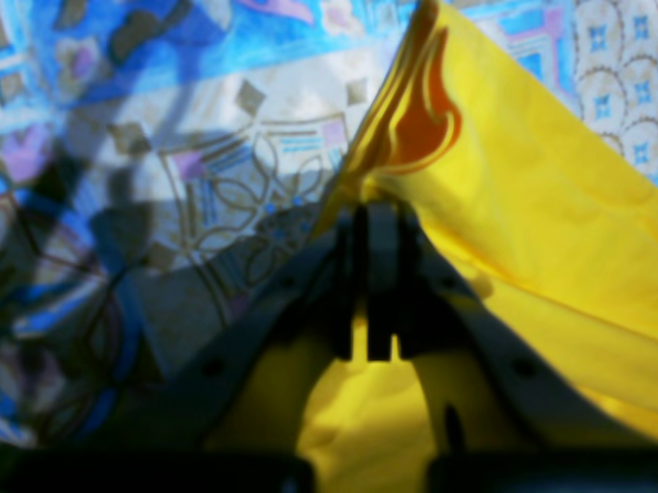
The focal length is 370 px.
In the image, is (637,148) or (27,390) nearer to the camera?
(27,390)

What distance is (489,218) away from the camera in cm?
13.6

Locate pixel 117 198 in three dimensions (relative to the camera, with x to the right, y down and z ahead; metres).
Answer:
(-0.058, -0.013, 0.112)

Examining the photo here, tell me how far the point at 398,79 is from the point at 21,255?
119mm

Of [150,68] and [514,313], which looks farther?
[514,313]

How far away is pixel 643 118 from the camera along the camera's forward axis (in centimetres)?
16.2

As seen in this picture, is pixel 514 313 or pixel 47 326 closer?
pixel 47 326

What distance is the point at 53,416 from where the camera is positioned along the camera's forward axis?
116 mm

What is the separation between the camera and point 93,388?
11.8 centimetres

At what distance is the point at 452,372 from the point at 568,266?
119 millimetres

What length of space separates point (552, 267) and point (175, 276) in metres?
0.150

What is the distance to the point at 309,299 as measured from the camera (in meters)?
0.085

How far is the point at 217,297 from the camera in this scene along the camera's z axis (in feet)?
0.404

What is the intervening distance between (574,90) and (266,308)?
0.514 ft

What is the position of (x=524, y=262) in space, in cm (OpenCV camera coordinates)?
(8.3, 0.7, 14.8)

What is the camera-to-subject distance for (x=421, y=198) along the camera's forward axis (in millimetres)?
125

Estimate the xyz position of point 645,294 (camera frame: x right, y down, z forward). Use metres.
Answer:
(0.166, 0.025, 0.175)

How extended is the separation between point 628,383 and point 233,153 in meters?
0.223

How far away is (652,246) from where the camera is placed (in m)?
0.168

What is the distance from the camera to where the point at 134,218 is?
113mm

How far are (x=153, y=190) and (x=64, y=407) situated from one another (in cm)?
6.8
